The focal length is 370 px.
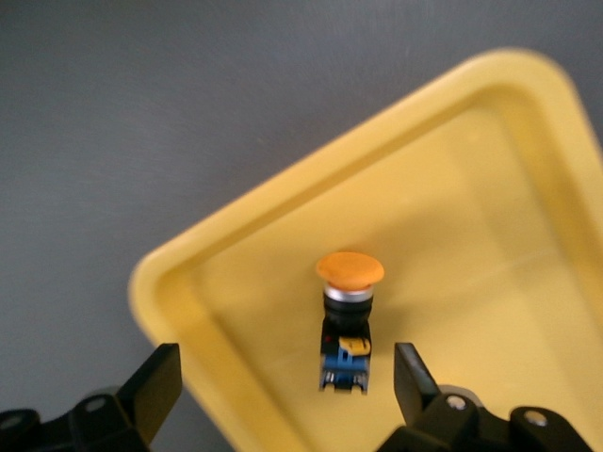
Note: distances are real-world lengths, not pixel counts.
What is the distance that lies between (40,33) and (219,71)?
0.366 ft

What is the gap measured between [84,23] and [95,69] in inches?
1.00

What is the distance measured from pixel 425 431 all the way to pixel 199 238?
6.18 inches

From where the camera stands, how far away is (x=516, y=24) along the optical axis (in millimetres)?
189

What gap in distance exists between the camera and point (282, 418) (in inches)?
10.57

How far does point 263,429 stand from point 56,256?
0.631 feet

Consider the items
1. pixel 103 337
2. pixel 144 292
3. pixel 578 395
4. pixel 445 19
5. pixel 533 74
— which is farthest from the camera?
pixel 103 337

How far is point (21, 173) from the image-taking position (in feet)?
0.802

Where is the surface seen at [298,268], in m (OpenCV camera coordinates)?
(-0.004, 0.027, 0.238)

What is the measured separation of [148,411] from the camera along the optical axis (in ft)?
0.398

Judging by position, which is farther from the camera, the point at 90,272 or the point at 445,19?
the point at 90,272

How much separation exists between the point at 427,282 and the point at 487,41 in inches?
5.53

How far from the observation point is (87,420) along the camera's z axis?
0.322 feet

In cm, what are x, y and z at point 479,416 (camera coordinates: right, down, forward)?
(4.8, 5.2, 9.9)

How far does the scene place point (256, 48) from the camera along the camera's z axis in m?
0.206

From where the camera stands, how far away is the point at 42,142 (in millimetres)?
236

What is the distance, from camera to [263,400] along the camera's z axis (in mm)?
263

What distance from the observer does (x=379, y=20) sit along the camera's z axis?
19.5 centimetres

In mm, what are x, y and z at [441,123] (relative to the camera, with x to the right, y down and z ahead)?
(76, -58, 202)

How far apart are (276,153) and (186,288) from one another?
10.8cm

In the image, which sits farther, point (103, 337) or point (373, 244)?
point (103, 337)

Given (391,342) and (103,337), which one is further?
(103,337)

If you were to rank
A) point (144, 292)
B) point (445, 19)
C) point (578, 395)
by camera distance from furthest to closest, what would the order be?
point (578, 395), point (144, 292), point (445, 19)
